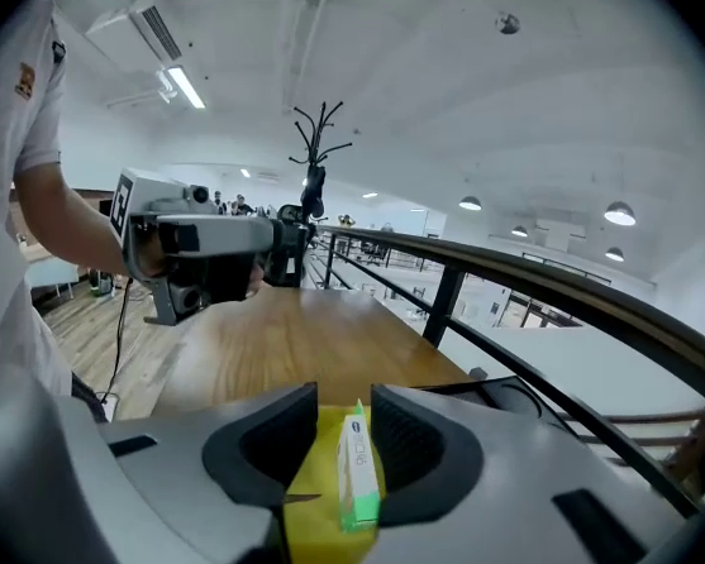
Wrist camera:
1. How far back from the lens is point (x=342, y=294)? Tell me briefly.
From where the picture was taken, point (x=342, y=294) is about 79.2 centimeters away.
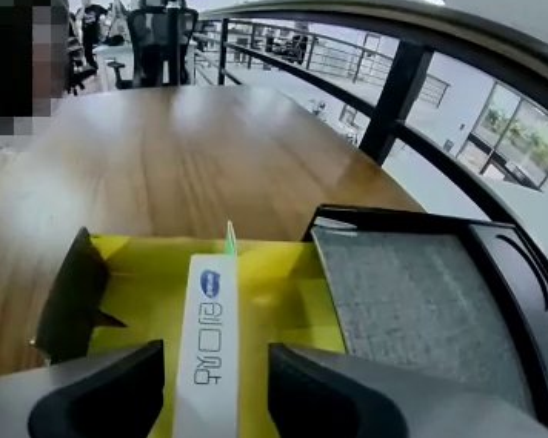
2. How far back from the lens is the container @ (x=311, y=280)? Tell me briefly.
From where the picture was taken, the container @ (x=311, y=280) is about 18.9 centimeters away.
